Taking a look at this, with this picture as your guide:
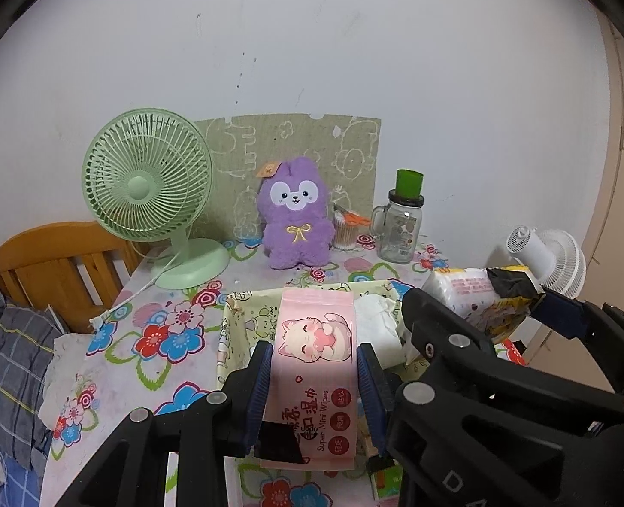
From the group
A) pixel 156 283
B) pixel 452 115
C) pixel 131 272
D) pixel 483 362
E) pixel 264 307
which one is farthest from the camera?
pixel 131 272

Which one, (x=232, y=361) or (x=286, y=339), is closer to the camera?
(x=286, y=339)

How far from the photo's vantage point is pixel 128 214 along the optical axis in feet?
1.062

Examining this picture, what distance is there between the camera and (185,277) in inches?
17.91

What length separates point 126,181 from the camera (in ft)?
0.974

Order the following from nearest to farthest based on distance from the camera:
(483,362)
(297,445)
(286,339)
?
(483,362) → (297,445) → (286,339)

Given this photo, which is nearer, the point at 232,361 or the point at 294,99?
the point at 232,361

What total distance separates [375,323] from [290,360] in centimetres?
17.8

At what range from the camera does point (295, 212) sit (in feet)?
1.595

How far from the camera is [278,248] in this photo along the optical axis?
0.491 m

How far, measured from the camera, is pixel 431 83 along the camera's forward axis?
1.547 ft

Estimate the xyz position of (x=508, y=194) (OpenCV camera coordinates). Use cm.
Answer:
(59.5, -19.8, 62.8)

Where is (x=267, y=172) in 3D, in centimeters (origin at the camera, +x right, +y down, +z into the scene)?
(-8.9, -16.4, 51.1)

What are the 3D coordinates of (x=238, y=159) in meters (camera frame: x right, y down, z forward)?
(-0.156, -0.205, 0.531)

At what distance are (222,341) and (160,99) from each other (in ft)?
1.720

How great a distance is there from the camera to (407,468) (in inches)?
1.90

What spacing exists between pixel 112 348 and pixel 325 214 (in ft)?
1.499

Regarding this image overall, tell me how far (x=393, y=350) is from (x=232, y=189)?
0.476 meters

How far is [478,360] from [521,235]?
0.730 meters

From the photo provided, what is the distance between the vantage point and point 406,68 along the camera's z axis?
1.488 feet

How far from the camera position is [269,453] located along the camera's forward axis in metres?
0.084

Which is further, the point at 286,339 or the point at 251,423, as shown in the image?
the point at 286,339

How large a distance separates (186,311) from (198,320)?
0.114ft
